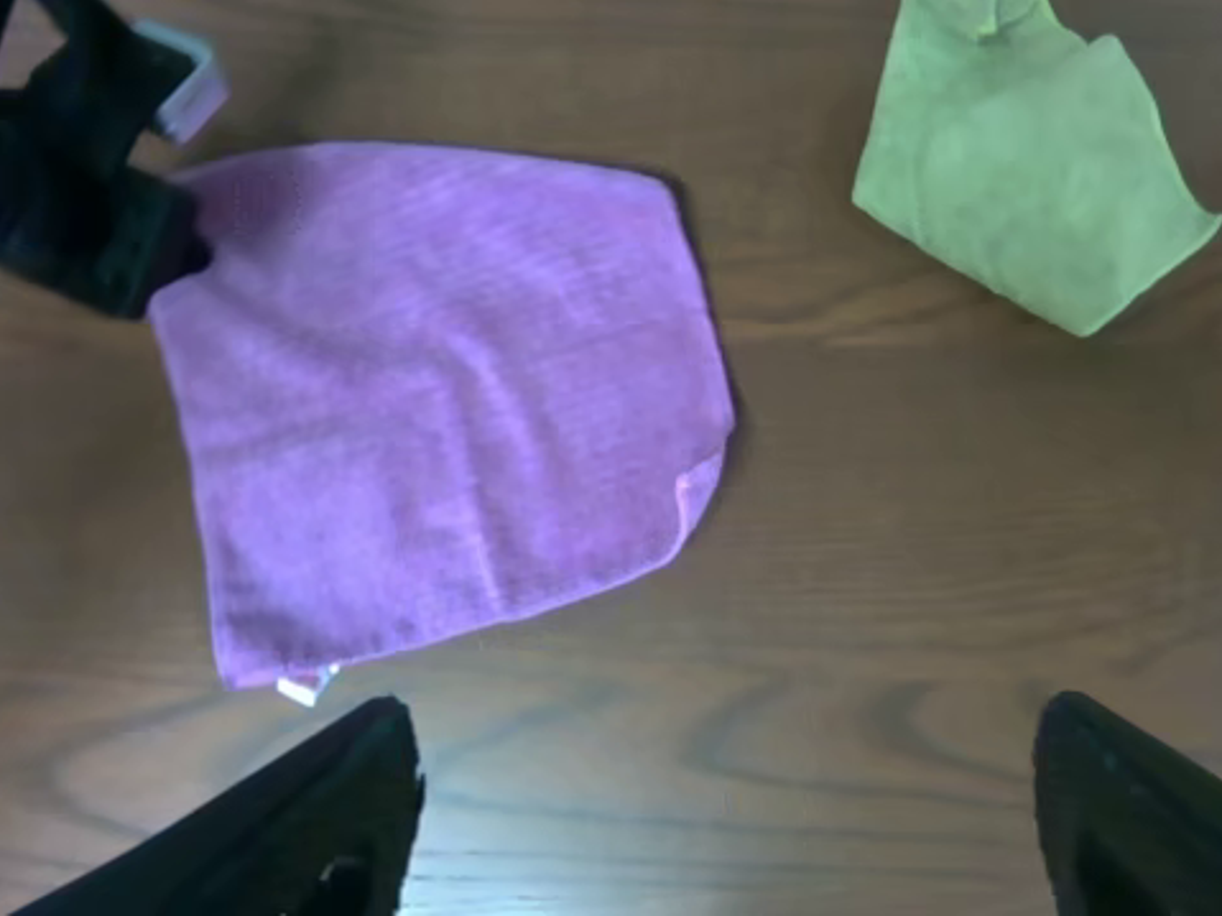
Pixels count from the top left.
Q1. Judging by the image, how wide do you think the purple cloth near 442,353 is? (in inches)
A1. 11.5 in.

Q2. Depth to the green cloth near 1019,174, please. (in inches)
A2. 17.6 in.

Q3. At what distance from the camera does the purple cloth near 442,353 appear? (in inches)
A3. 17.9 in.

